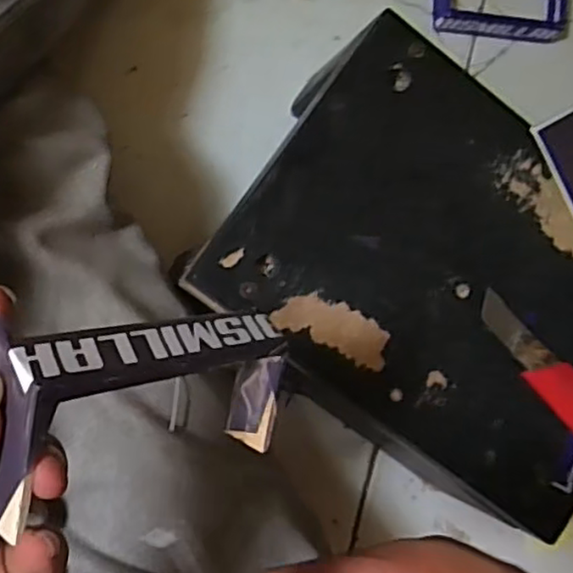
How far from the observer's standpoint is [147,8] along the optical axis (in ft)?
1.647

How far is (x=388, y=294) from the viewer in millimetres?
417

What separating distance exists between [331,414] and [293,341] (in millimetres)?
161

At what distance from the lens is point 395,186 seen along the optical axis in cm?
41.6

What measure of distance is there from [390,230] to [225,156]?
155 mm

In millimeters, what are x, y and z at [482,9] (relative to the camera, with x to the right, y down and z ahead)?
(156, -226, 583)

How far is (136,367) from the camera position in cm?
18.9

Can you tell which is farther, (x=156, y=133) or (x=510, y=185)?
(x=156, y=133)

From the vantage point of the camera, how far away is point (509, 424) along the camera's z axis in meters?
0.436

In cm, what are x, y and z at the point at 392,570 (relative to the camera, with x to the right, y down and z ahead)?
(3.0, 8.4, 20.7)

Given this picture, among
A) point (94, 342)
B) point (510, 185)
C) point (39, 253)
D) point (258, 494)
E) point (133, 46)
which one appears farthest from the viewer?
point (133, 46)

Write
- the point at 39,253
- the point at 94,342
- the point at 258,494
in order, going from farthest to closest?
the point at 258,494 > the point at 39,253 > the point at 94,342

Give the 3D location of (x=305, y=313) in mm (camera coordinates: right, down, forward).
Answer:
(9, 15, 400)

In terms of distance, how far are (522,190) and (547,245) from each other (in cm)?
3.7

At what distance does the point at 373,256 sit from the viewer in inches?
16.31

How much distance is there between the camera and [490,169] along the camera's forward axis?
434 millimetres

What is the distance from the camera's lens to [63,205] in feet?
1.182

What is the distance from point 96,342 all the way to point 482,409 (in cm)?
30.6

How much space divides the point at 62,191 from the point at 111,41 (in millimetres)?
181

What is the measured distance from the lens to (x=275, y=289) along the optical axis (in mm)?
395

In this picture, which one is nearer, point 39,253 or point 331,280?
point 39,253

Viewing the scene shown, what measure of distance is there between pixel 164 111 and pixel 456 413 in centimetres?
29.4
